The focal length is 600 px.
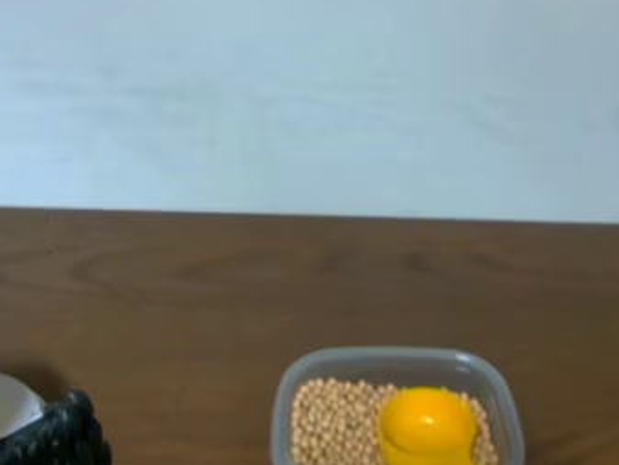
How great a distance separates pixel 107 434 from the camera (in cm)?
46.4

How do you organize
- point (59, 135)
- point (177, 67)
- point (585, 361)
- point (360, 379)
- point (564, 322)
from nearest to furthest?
point (360, 379) → point (585, 361) → point (564, 322) → point (177, 67) → point (59, 135)

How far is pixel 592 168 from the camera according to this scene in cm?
65.4

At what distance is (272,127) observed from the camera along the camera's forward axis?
0.64 metres

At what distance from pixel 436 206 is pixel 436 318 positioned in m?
0.17

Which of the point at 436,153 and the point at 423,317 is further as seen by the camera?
the point at 436,153

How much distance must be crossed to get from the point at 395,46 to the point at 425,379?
1.077ft

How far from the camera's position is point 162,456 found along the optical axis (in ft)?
1.47

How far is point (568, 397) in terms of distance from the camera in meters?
0.48

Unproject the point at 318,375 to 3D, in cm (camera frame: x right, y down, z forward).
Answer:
(0.8, 10.2, 42.4)

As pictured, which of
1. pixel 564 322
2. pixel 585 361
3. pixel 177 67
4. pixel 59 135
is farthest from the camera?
pixel 59 135

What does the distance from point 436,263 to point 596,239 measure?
20.4cm

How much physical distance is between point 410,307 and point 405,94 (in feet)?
0.72

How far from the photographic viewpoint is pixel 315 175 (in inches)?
26.21

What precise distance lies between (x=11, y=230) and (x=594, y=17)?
0.64 m

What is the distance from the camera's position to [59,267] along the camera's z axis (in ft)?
2.05

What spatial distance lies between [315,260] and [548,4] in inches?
13.58

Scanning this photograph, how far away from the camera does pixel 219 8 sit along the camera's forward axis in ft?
1.86

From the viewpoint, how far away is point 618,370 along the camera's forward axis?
1.638 ft

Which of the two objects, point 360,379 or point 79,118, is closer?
point 360,379

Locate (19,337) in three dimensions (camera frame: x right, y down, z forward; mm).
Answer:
(-247, 91, 549)

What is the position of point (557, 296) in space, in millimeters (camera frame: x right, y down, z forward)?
(254, 66, 580)
